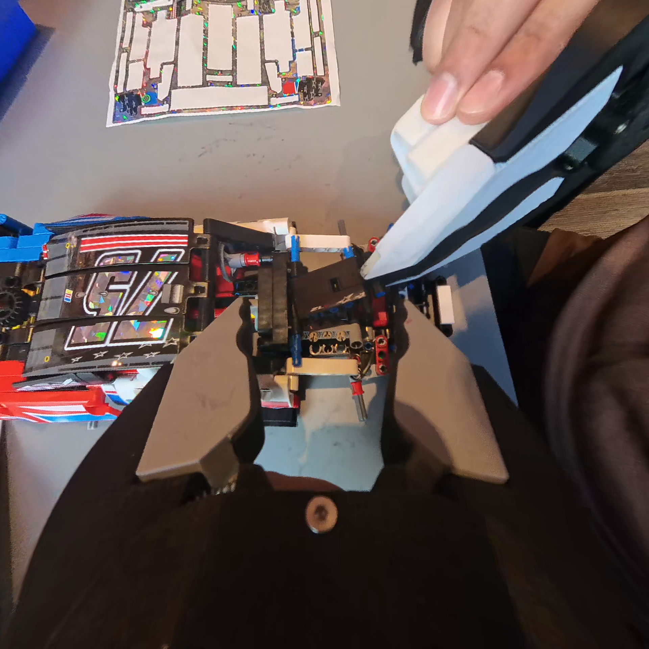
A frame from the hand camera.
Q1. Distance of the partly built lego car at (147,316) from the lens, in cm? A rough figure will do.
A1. 12 cm

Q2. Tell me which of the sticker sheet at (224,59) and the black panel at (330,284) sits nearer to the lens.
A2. the black panel

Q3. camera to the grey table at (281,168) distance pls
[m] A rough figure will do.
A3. 0.22 m

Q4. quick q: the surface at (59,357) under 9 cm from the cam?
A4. no

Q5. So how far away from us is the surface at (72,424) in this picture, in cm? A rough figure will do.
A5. 18 cm

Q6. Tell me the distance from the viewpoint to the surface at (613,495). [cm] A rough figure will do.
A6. 16 cm

